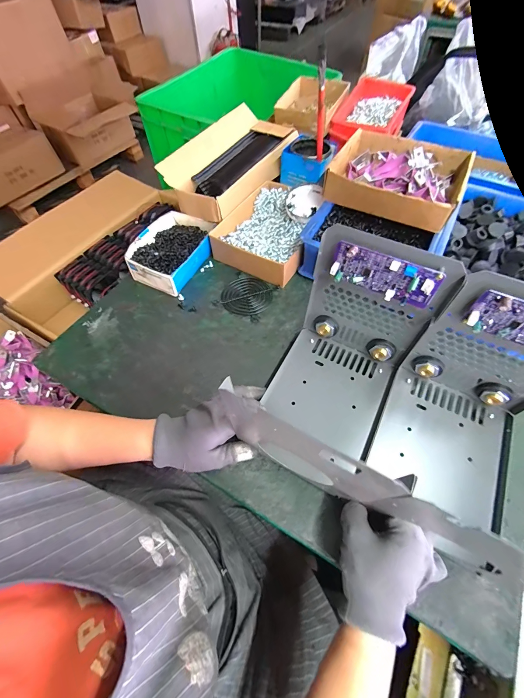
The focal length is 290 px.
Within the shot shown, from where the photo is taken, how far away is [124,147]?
206.9 cm

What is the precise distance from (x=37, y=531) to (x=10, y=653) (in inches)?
2.54

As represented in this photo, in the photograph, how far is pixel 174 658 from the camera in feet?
0.773

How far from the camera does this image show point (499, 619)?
0.966ft

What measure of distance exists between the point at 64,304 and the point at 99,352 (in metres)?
0.445

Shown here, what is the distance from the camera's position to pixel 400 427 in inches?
15.34

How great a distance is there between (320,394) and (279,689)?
0.357m

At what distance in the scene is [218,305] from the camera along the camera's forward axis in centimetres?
51.6

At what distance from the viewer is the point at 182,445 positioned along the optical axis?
1.089ft

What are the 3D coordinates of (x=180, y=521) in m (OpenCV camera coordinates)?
(-0.113, 0.242, 0.408)

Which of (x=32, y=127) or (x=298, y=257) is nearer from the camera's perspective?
(x=298, y=257)

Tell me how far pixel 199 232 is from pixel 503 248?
0.528 metres

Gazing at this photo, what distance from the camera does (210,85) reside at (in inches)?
41.35

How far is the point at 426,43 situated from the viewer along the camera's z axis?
1625 mm

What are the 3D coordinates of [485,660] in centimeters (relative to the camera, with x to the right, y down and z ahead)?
(21.4, 29.8, 27.9)

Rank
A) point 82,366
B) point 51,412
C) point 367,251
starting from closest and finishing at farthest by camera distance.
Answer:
point 367,251
point 51,412
point 82,366

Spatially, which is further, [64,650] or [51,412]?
[51,412]

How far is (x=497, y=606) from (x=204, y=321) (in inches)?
19.74

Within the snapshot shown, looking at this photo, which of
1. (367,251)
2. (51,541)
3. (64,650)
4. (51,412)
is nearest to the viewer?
(64,650)

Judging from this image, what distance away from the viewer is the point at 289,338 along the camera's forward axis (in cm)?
47.7

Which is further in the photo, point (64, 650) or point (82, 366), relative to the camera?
point (82, 366)

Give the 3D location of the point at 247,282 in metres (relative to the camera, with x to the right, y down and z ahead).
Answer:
(-0.026, -0.124, 0.542)

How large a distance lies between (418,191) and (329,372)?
1.089ft
